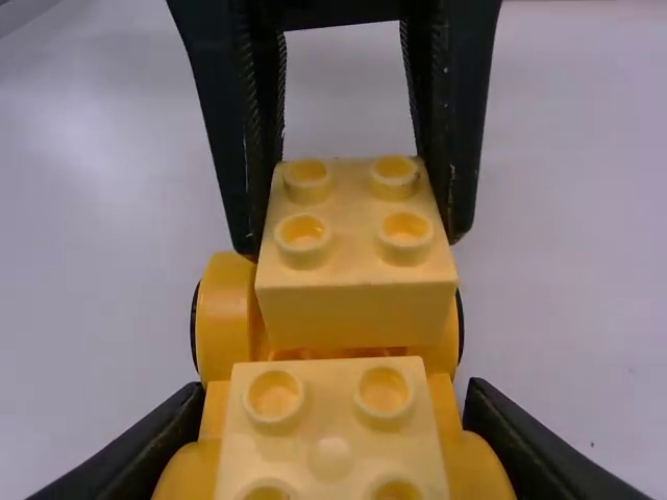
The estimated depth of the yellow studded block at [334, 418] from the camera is 5.7 centimeters.
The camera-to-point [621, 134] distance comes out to 18.2 centimeters.
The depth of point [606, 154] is 17.2 centimeters.
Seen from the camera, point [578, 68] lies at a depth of 22.9 centimeters.
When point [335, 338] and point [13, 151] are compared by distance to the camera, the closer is point [335, 338].
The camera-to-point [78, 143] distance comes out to 19.2 centimeters.
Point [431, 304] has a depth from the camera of 6.9 centimeters.
